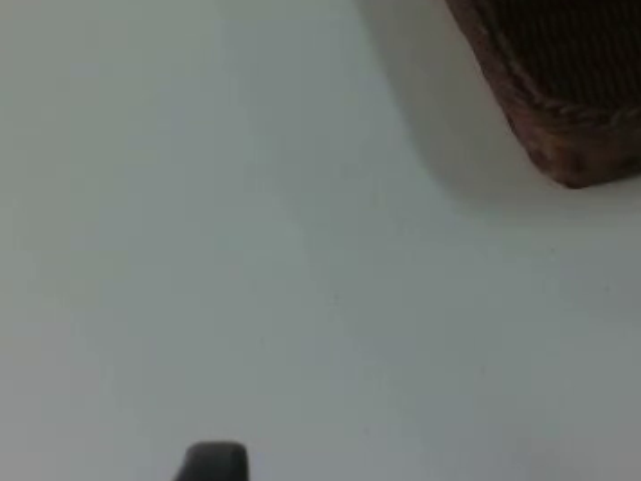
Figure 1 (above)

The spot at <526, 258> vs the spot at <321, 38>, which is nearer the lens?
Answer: The spot at <526, 258>.
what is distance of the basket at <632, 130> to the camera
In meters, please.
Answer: About 0.460 m.
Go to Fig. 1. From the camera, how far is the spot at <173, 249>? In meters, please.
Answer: About 0.503 m.
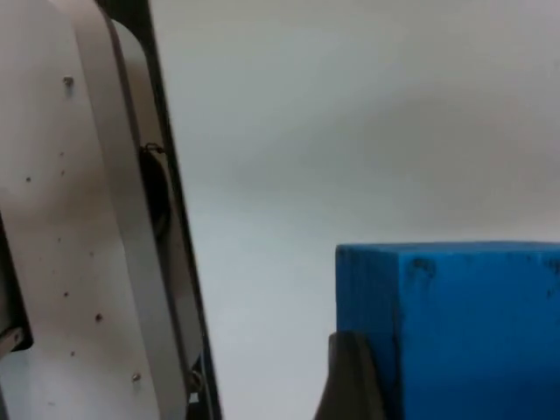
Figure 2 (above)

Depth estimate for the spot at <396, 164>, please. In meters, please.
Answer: About 0.260 m.
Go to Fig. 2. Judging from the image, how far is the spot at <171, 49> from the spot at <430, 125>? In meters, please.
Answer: About 0.127 m.
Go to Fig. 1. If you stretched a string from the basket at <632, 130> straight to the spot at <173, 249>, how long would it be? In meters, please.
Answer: About 0.206 m.
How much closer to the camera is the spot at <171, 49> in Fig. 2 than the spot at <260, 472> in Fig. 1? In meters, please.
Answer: 0.188 m.
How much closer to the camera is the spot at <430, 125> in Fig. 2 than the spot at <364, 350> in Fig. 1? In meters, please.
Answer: 0.210 m.
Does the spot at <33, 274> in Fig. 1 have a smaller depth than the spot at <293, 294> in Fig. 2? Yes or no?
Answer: No.
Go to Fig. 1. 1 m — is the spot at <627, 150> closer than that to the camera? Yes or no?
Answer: Yes.
